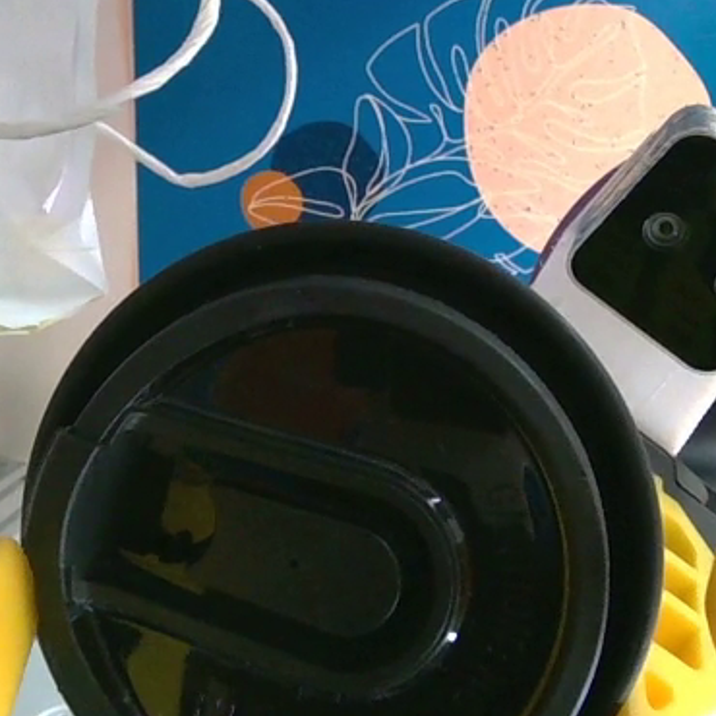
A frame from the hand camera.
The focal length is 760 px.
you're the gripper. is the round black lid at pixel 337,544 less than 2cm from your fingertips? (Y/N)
Y
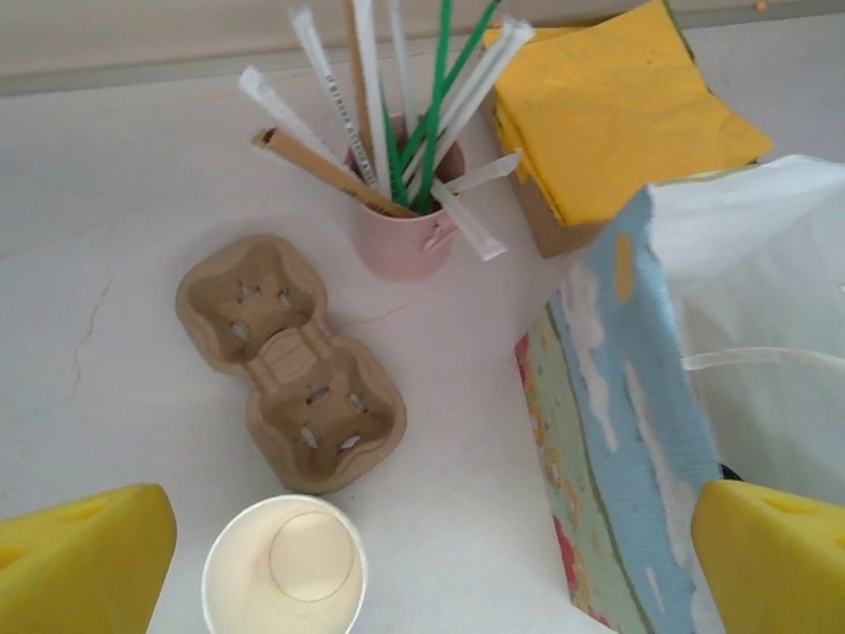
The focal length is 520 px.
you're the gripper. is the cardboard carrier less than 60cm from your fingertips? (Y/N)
Y
